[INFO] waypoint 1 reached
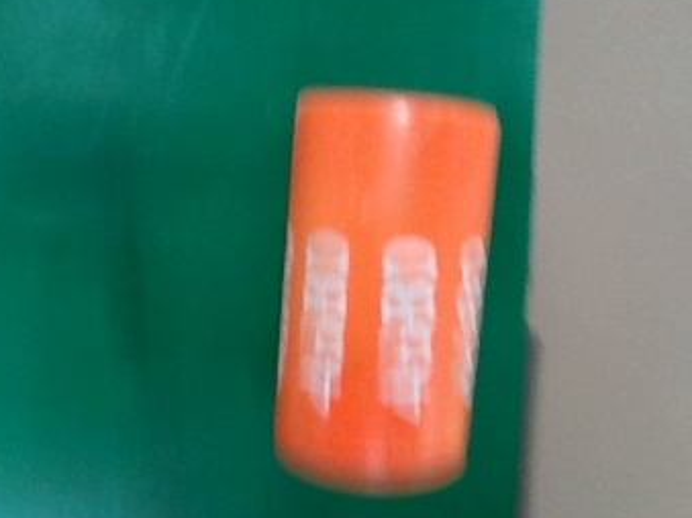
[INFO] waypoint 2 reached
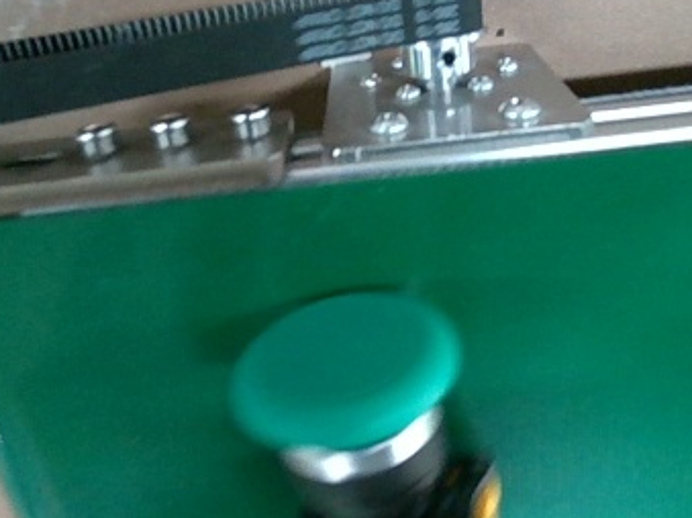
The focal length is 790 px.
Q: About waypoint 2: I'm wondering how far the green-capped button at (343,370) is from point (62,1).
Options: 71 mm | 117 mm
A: 117 mm
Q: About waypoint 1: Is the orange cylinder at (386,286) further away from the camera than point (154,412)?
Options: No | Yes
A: No
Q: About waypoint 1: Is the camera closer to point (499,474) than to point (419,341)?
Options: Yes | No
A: No
